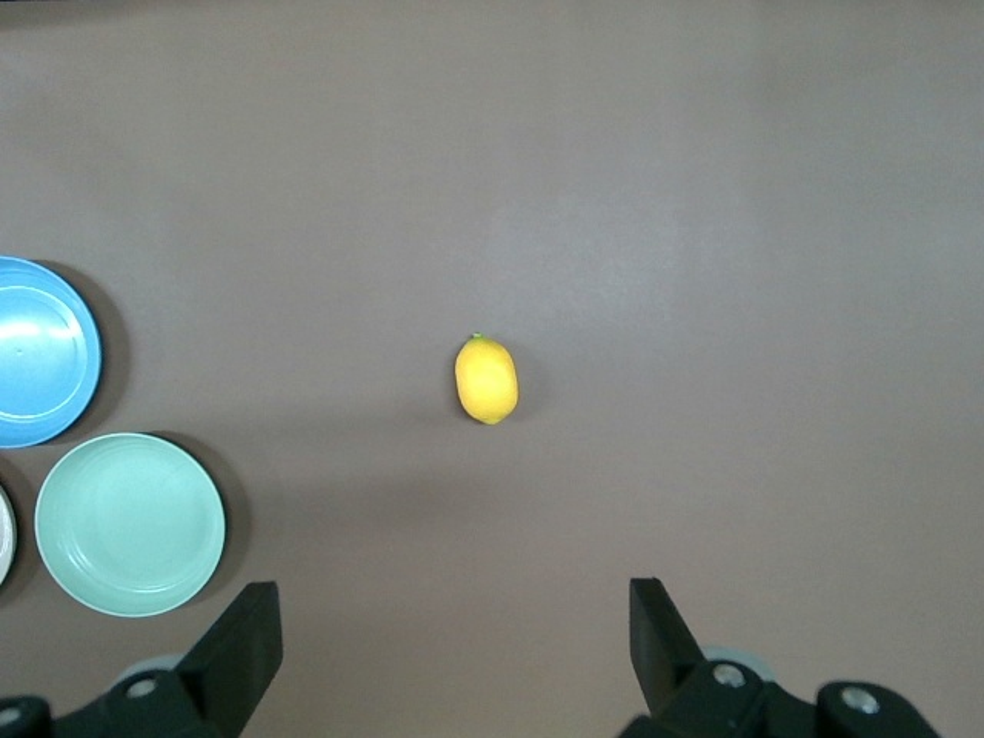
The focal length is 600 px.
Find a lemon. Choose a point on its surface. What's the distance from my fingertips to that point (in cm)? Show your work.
Where the fingertips would meet: at (456, 588), depth ≈ 16.4 cm
Lemon: at (483, 365), depth ≈ 57.9 cm
Ahead = object depth - fingertip depth = 57.9 - 16.4 = 41.5 cm
Right of the fingertips ≈ -0.1 cm
Down from the fingertips ≈ -6.6 cm
Straight-line distance = sqrt(ahead^2 + right^2 + down^2) = sqrt(41.5^2 + (-0.1)^2 + (-6.6)^2) = 42.0 cm
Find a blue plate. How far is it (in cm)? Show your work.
Location: (49, 337)
Opposite edges: (50, 271), (50, 438)
Apparent size = 438 - 271 = 167 px
True size ≈ 17.6 cm
Distance = focal length * true size / apparent size = 600 * 17.6 / 167 = 63.2 cm
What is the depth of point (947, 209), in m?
0.61
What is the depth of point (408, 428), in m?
0.64
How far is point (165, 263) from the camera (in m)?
0.63
